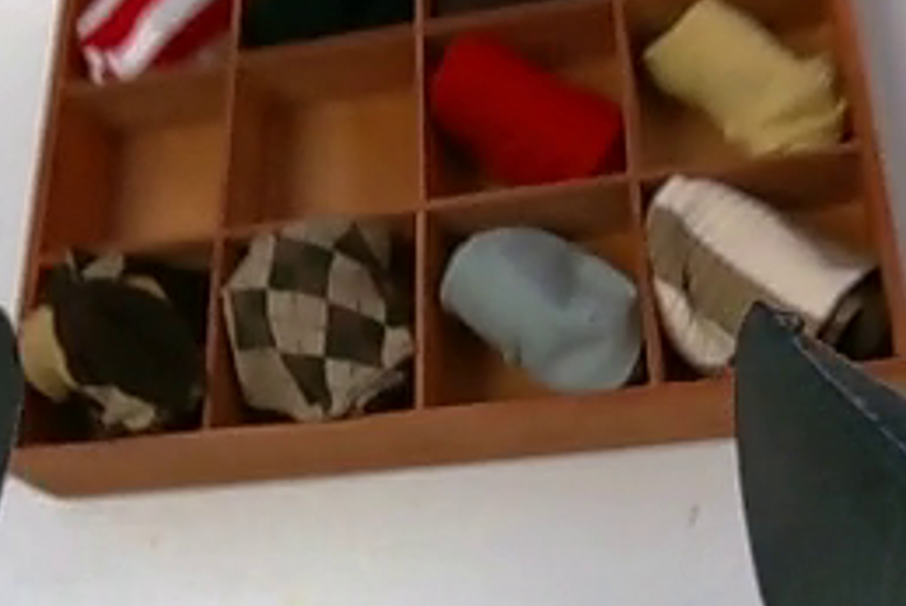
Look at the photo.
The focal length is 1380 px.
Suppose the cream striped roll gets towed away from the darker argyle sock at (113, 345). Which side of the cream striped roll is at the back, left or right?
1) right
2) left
2)
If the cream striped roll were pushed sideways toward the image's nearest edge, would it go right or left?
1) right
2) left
1)
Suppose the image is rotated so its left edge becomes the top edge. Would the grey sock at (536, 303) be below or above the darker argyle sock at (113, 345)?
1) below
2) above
1)
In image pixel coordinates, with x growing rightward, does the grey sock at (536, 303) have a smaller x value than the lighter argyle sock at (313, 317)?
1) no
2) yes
1)
